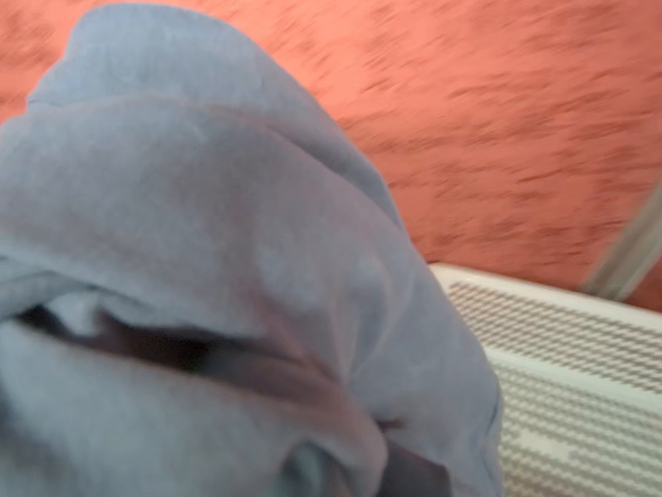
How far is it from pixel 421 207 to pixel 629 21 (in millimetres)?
242

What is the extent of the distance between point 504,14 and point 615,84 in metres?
0.151

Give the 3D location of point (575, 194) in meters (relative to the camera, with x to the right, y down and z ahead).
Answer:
(0.295, -0.064, 0.534)

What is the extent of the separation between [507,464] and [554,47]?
413mm

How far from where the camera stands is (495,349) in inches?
22.19

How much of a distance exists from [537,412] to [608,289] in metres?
0.224

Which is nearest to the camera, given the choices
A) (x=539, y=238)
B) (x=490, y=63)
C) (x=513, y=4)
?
(x=513, y=4)

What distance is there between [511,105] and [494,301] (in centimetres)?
22.8

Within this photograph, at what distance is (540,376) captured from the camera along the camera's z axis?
1.812 feet

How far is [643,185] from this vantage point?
0.539 metres

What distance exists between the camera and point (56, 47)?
318 millimetres

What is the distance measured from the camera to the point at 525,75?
415 millimetres

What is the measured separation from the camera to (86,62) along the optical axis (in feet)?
0.305

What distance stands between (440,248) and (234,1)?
40.2 centimetres

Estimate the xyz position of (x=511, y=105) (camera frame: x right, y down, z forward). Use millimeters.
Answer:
(183, -141, 435)

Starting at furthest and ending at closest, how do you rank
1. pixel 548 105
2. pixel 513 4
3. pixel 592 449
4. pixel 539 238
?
pixel 539 238 > pixel 592 449 > pixel 548 105 > pixel 513 4

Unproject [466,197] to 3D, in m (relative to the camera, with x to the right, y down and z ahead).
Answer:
(0.164, -0.061, 0.513)

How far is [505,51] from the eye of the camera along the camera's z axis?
0.394 meters

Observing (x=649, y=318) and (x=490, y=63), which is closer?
(x=490, y=63)

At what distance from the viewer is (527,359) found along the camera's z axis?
559mm

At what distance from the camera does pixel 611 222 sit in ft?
1.890

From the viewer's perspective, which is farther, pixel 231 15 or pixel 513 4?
pixel 513 4

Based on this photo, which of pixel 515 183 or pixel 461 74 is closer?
pixel 461 74
